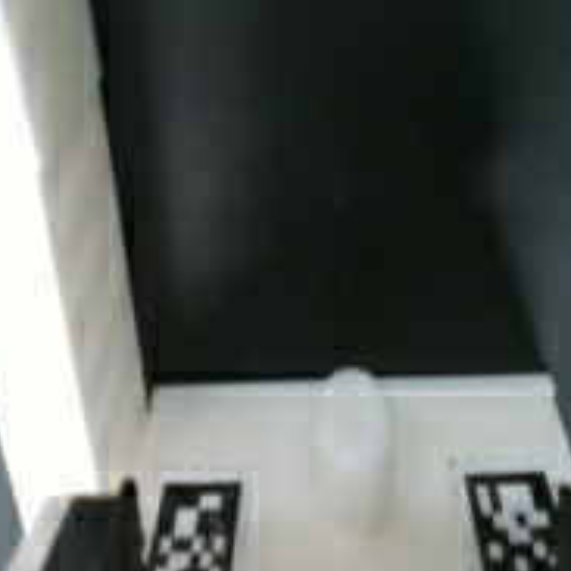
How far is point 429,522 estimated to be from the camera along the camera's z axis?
0.379ft

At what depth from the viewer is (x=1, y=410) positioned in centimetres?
11.0

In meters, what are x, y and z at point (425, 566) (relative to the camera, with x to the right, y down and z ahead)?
(0.032, 0.036, 0.110)

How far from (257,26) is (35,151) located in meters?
0.048

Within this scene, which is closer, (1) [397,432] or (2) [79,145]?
(2) [79,145]

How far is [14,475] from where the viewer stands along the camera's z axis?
115 millimetres

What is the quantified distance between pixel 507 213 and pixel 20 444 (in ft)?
0.388

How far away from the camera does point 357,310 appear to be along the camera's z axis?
0.438ft

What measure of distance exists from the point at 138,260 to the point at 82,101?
0.097 feet

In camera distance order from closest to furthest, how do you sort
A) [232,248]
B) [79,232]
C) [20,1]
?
[20,1], [79,232], [232,248]

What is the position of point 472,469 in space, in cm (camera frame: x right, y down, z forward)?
(4.7, 2.6, 12.2)

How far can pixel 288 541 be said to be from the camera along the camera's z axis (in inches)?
4.58

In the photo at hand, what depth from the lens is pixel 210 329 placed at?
5.45 inches

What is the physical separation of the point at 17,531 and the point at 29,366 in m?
0.079

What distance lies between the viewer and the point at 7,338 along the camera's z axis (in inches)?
4.10

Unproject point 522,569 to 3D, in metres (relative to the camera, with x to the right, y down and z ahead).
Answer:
(0.052, 0.035, 0.106)

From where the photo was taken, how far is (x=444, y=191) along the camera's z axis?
12.1 cm

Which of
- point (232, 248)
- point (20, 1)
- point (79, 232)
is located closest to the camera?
point (20, 1)

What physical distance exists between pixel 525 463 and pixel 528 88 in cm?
5.2

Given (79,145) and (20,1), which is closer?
(20,1)

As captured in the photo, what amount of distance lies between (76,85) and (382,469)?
3.22 inches

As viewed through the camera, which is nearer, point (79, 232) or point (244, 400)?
point (79, 232)

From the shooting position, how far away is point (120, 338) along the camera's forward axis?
0.422ft
